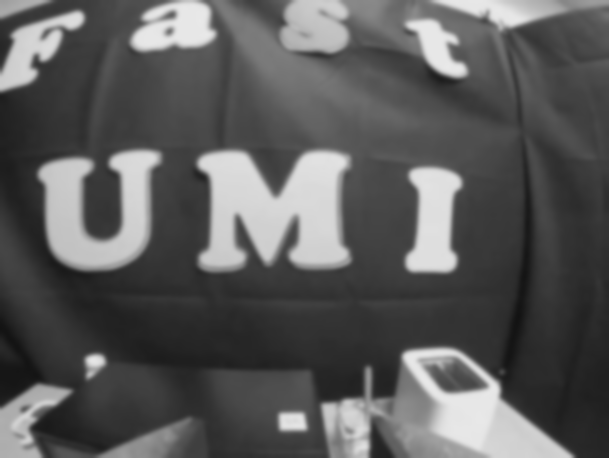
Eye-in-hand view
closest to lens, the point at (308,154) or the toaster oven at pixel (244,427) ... The toaster oven at pixel (244,427)
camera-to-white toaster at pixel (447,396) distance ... 420mm
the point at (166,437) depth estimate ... 109mm
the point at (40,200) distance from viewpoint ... 729mm
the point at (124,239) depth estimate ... 775mm
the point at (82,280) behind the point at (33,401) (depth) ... 214mm
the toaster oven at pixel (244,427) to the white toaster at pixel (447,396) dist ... 291mm
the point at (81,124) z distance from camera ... 757mm
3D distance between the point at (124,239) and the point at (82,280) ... 167mm
